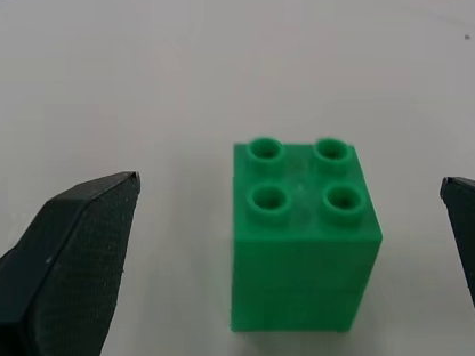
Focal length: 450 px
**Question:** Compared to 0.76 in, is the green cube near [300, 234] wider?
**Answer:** yep

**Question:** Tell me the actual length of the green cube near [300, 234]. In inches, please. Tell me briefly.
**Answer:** Roughly 1.9 in at its longest.

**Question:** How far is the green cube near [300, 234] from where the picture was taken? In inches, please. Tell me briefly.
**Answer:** It's 3.6 in away.

